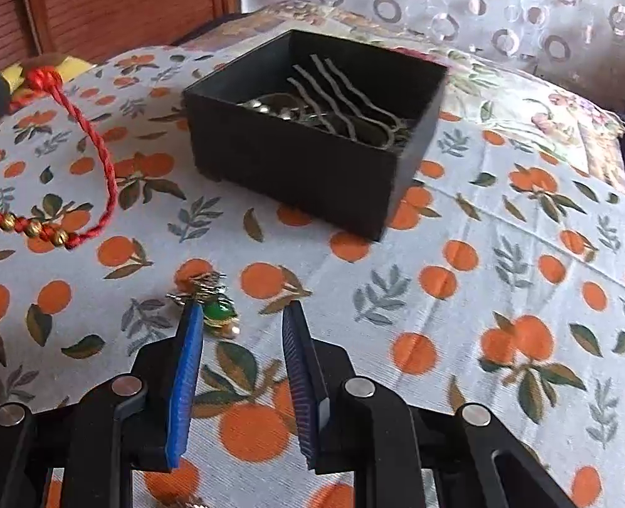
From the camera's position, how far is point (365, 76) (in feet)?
0.843

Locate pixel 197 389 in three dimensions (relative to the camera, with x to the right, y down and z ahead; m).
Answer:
(-0.045, 0.056, 0.147)

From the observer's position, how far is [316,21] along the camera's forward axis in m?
1.148

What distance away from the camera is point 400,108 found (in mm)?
255

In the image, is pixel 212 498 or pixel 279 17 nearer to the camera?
pixel 212 498

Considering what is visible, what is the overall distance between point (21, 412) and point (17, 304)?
138 millimetres

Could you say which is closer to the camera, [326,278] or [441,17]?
[326,278]

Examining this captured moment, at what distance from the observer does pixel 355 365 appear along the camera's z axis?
15.9 centimetres

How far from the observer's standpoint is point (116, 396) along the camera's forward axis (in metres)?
0.069

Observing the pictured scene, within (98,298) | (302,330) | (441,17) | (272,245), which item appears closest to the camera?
(302,330)

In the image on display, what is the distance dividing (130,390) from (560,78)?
221.6 centimetres

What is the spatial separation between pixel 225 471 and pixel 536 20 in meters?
2.127

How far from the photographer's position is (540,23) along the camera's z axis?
56.05 inches

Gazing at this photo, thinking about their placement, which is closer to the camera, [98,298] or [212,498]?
[212,498]

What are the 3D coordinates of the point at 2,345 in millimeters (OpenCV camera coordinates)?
(-150, 51, 143)

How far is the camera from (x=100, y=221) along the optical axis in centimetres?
18.6

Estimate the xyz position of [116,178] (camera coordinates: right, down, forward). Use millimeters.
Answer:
(-127, -49, 227)

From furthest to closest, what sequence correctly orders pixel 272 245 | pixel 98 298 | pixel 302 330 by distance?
pixel 272 245, pixel 98 298, pixel 302 330

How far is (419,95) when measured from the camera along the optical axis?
0.800ft

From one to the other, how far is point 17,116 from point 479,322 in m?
0.422

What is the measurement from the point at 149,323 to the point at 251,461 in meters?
0.078

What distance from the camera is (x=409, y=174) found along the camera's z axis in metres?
0.205

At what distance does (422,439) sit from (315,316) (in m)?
0.102
